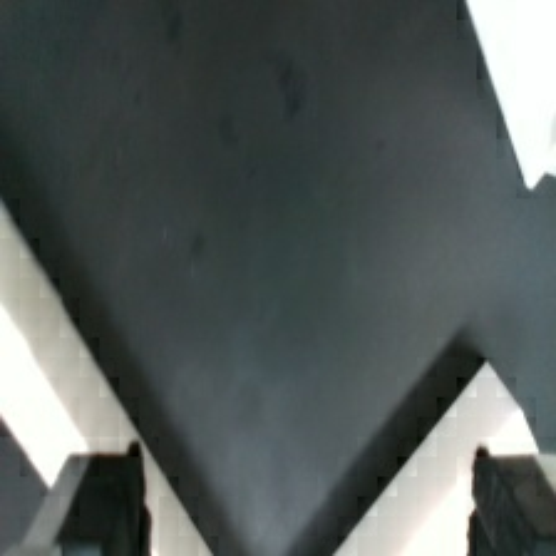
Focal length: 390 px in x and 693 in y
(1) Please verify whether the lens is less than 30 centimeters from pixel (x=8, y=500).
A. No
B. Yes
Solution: B.
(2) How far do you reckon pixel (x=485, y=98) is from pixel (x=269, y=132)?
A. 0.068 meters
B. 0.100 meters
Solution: B.
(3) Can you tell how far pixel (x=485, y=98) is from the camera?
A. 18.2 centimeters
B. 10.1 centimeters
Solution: A.
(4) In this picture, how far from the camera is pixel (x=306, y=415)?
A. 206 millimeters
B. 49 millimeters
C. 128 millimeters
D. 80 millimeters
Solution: A.
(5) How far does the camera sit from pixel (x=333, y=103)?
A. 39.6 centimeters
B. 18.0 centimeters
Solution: B.
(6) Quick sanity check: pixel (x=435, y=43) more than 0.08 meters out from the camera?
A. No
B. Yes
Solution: B.
